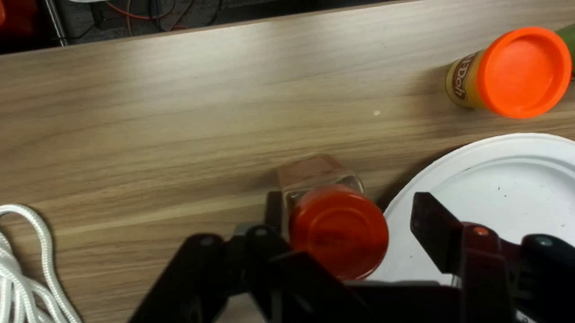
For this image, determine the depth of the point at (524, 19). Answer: Around 23.5 cm.
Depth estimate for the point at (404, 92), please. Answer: Around 23.9 cm.
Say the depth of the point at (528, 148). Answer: Around 22.8 cm.
